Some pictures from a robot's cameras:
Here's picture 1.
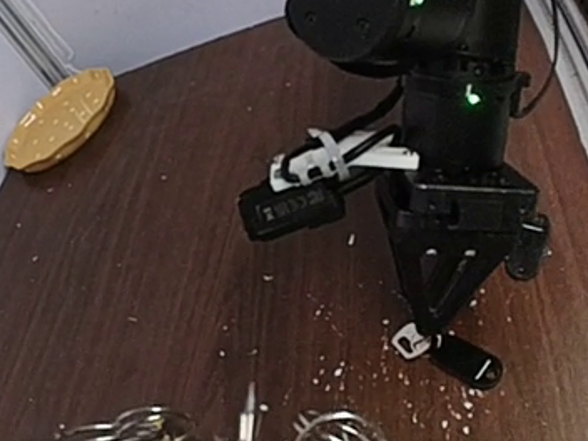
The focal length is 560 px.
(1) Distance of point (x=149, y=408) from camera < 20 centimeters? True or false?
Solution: false
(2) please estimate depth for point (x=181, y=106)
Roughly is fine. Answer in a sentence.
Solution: From the viewpoint of this photo, point (x=181, y=106) is 63 centimeters away.
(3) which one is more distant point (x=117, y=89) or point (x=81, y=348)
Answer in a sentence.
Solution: In this photo, of point (x=117, y=89) and point (x=81, y=348), the more distant one is point (x=117, y=89).
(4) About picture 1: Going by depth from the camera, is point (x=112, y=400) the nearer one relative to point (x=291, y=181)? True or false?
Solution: false
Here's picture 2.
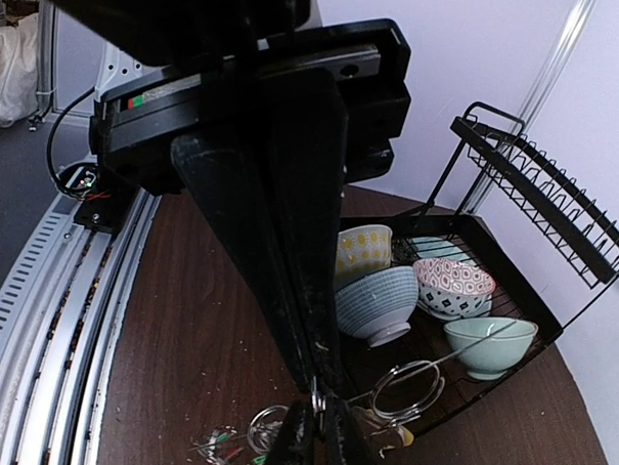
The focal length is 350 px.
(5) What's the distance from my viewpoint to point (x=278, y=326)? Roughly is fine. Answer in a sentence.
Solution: Relative to the camera, point (x=278, y=326) sits at a depth of 9 centimeters.
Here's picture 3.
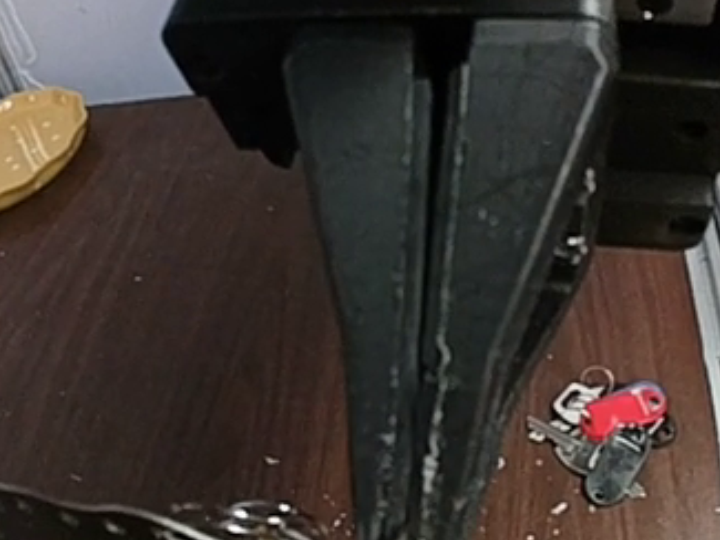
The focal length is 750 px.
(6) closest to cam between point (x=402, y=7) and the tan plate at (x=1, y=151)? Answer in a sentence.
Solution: In this photo, of point (x=402, y=7) and the tan plate at (x=1, y=151), the one closer to the camera is point (x=402, y=7).
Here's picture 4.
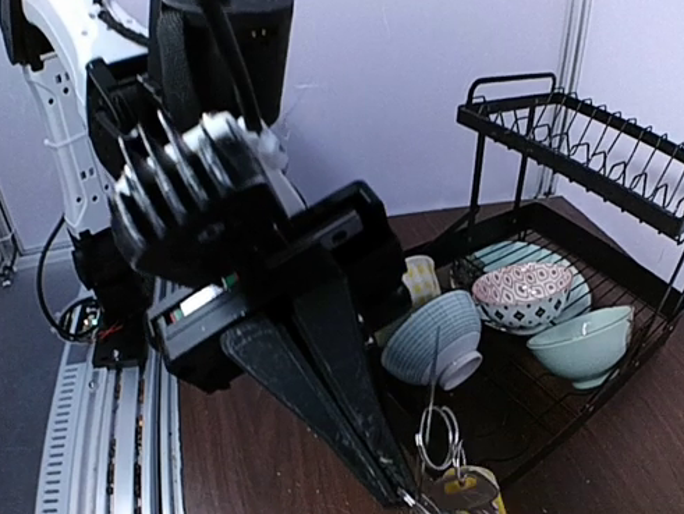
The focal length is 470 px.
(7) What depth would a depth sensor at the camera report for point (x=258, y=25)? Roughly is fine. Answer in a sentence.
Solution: Point (x=258, y=25) sits 16 centimeters from the camera.
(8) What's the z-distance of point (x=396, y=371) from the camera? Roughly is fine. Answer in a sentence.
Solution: The range from the camera to point (x=396, y=371) is 44 centimeters.
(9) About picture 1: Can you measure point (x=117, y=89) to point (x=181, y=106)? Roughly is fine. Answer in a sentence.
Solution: From point (x=117, y=89) to point (x=181, y=106) it is 16 centimeters.
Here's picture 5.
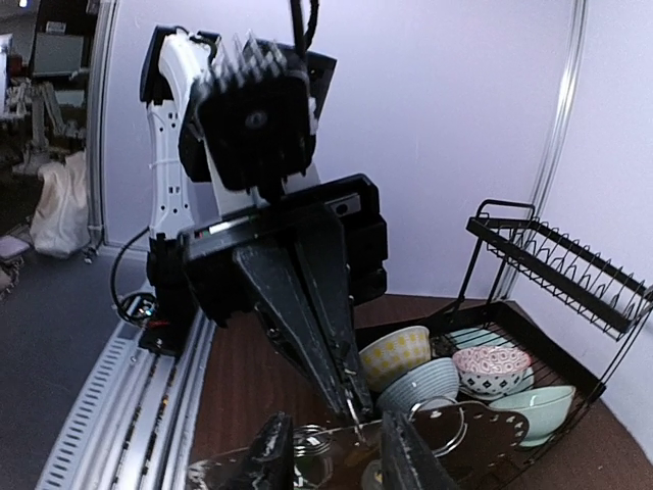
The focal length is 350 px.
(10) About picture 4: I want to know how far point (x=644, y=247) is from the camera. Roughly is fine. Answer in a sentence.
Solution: Along the camera's viewing axis, point (x=644, y=247) is 66 centimeters out.
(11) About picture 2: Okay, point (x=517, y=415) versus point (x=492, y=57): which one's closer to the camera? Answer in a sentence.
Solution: Weighing point (x=517, y=415) against point (x=492, y=57) for camera distance, the nearer is point (x=517, y=415).
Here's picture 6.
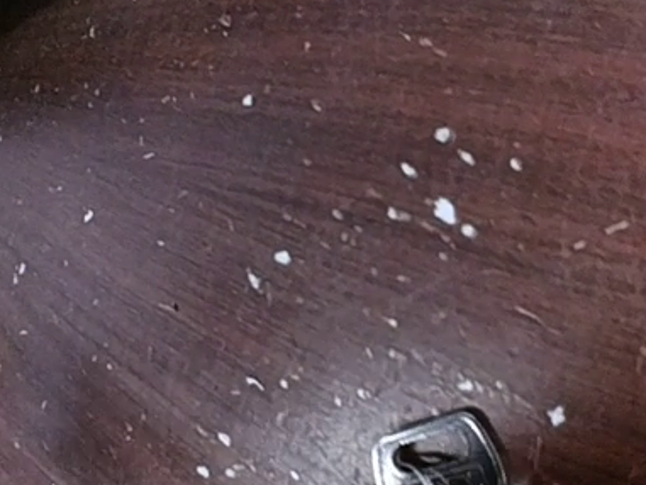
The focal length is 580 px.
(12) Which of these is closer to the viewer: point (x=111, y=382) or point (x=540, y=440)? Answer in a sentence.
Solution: Of point (x=111, y=382) and point (x=540, y=440), the lower depth value goes to point (x=540, y=440).
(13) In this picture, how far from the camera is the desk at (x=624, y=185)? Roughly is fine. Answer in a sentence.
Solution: The camera is separated from the desk at (x=624, y=185) by 9 centimeters.
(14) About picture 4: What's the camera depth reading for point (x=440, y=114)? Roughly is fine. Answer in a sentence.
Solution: In camera coordinates, point (x=440, y=114) has a depth of 77 centimeters.
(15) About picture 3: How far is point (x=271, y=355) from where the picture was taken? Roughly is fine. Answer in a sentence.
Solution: Looking through the camera, point (x=271, y=355) is about 46 centimeters away.
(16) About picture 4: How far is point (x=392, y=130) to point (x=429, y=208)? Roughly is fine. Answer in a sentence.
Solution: Point (x=392, y=130) and point (x=429, y=208) are 18 centimeters apart.
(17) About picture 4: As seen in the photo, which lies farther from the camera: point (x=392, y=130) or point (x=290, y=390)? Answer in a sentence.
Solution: Between point (x=392, y=130) and point (x=290, y=390), the one lying at greater depth is point (x=392, y=130).
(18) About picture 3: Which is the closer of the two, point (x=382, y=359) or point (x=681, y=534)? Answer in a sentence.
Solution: Of point (x=382, y=359) and point (x=681, y=534), the camera is closer to point (x=382, y=359).
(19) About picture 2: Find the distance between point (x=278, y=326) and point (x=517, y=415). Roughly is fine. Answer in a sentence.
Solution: The 3D distance between point (x=278, y=326) and point (x=517, y=415) comes to 47 centimeters.
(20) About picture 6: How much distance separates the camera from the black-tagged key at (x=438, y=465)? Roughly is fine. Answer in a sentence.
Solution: The camera sees the black-tagged key at (x=438, y=465) at a depth of 10 centimeters.
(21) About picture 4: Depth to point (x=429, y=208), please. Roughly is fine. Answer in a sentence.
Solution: The camera depth at point (x=429, y=208) is 87 centimeters.
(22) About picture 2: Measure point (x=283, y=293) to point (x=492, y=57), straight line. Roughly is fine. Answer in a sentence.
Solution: Between point (x=283, y=293) and point (x=492, y=57), the distance is 74 centimeters.
